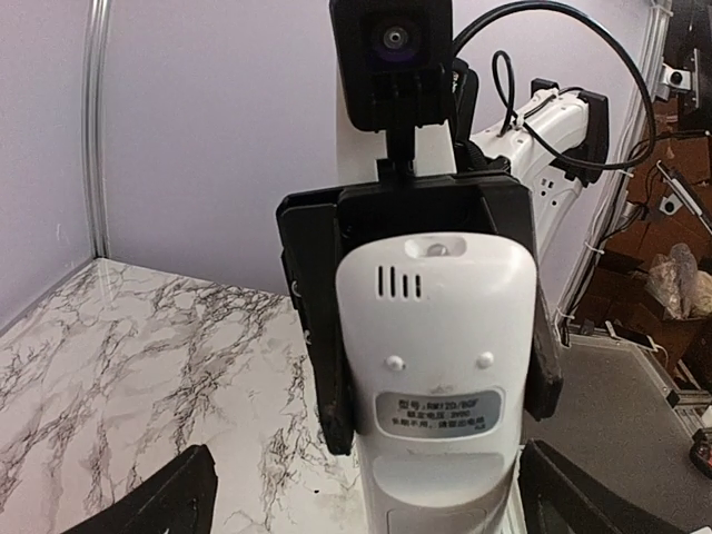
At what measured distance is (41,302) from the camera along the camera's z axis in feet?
1.65

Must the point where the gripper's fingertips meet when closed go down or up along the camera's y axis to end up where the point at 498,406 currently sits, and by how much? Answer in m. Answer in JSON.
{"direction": "up", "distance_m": 0.024}

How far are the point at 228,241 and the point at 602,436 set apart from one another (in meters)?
0.74

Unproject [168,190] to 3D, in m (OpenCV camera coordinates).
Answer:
(-0.379, -0.164, 0.655)

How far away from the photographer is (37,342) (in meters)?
0.42

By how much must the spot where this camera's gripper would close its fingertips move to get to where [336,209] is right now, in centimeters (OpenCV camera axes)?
(-1.0, -7.6, 3.8)

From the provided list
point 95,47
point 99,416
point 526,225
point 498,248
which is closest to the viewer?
point 498,248

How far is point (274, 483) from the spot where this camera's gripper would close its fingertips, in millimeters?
322

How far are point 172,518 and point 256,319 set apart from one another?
54.9 cm

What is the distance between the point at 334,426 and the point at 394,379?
0.02 m

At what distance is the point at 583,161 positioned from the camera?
0.37 meters

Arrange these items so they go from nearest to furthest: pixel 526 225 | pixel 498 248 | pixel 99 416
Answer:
pixel 498 248 → pixel 526 225 → pixel 99 416

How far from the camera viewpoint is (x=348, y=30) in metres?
0.10

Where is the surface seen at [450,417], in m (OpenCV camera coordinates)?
(0.019, 0.030, 0.075)

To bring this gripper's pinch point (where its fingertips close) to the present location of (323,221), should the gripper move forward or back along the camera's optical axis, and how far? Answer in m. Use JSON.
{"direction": "forward", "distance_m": 0.031}

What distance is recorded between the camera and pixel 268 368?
0.51 m

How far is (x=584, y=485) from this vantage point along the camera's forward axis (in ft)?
0.21

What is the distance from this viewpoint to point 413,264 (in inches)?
2.91

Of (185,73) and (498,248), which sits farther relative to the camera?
(185,73)

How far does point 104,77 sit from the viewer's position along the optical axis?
553mm

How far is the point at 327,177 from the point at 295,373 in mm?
331

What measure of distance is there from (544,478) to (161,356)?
0.53m

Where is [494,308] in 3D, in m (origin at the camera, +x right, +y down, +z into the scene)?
(0.026, 0.007, 0.072)

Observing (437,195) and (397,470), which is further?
(437,195)

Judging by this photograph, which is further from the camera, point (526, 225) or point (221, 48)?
point (221, 48)

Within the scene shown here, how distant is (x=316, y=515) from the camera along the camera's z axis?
0.33m

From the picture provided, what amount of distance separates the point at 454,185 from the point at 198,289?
616 mm
